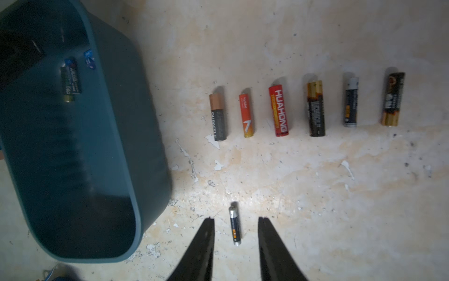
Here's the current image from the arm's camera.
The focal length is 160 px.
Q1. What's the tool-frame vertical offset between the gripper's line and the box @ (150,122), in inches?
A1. up by 0.8

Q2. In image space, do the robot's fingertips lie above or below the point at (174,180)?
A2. Below.

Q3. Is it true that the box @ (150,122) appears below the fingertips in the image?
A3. No.

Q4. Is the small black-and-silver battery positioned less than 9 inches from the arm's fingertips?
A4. Yes.

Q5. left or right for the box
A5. left

